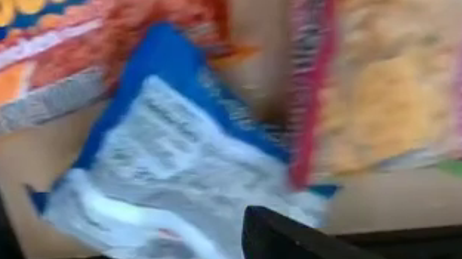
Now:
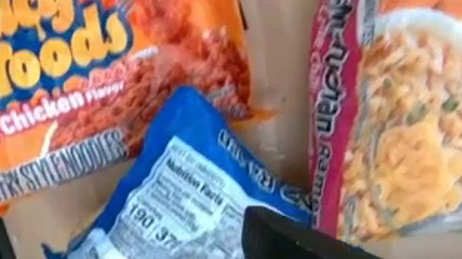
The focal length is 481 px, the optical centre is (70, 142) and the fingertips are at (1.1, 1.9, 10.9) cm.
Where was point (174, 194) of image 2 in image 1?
[151, 133]
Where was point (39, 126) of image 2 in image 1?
[16, 66]
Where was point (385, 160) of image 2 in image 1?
[362, 97]
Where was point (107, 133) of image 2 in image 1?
[85, 73]
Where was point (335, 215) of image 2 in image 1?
[311, 152]
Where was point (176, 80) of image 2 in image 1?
[154, 17]
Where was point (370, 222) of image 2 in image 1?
[346, 159]
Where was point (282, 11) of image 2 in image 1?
out of view
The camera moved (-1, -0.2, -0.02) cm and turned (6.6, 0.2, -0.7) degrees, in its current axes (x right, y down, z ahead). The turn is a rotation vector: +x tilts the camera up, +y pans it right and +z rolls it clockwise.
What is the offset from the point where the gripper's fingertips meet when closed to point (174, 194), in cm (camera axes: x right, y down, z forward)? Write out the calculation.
Match in image 1: (151, 133)
Lens distortion: small
Without the rotation = (151, 133) rotated by (-6.6, -0.2, 0.7) degrees = (149, 190)
Parallax in x = 149 − 174 = -25 px
Pixels from centre = 149 − 70 = 79 px
Depth = (focal length × move right − pixels from centre × move ahead) / parallax = (481 × (-1) − 79 × (-0.02)) / (-25) = (-481 − (-1.58)) / (-25) = -479.42 / (-25) = 19.2 cm
Right of the camera = (x − centre x) × depth / focal length = (174 − 70) × 19.2 / 481 = 4.2 cm
Down from the camera = (y − centre y) × depth / focal length = (194 − 142) × 19.2 / 481 = 2.1 cm
Offset = (right, down, depth) − fingertips = (4.2, 2.1, 19.2) − (1.1, 1.9, 10.9) = (3.1, 0.2, 8.3) cm
Between the fingers? no
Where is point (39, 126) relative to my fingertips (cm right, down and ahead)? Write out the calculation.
Match in image 1: (16, 66)
Lens distortion: small
Without the rotation = (16, 66) rotated by (-6.6, -0.2, 0.7) degrees = (16, 121)
Parallax in x = 16 − 39 = -23 px
Pixels from centre = 16 − 70 = -54 px
Depth = (focal length × move right − pixels from centre × move ahead) / parallax = (481 × (-1) − (-54) × (-0.02)) / (-23) = (-481 − 1.08) / (-23) = -482.08 / (-23) = 21.0 cm
Right of the camera = (x − centre x) × depth / focal length = (39 − 70) × 21.0 / 481 = -1.4 cm
Down from the camera = (y − centre y) × depth / focal length = (126 − 142) × 21.0 / 481 = -0.7 cm
Offset = (right, down, depth) − fingertips = (-1.4, -0.7, 21.0) − (1.1, 1.9, 10.9) = (-2.5, -2.6, 10.1) cm
Between the fingers? no
